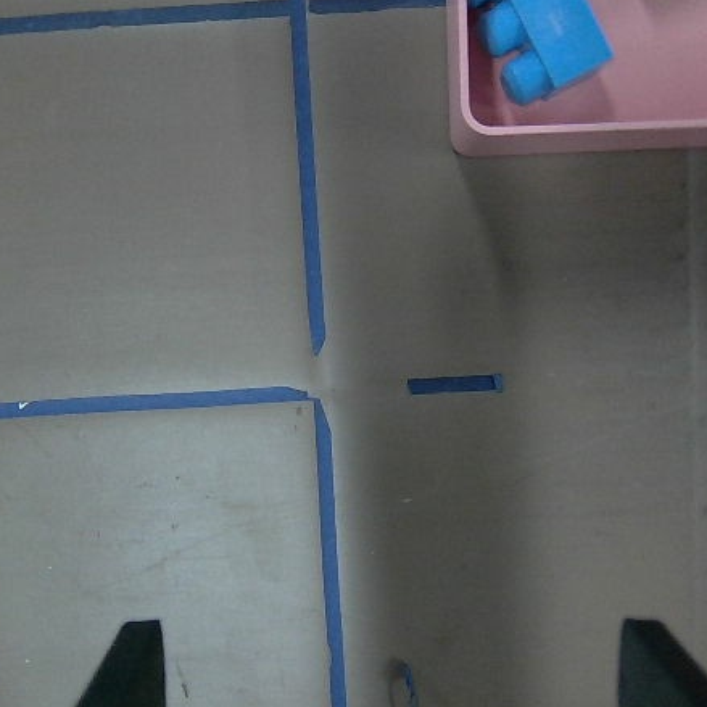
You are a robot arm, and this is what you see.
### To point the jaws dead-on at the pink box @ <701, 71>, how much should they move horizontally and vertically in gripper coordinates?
right 20.8 cm; up 20.2 cm

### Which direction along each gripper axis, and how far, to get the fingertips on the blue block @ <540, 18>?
right 10.0 cm; up 22.3 cm; forward 29.3 cm

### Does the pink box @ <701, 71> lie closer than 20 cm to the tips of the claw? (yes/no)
no

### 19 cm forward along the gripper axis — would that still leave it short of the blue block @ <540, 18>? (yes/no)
yes

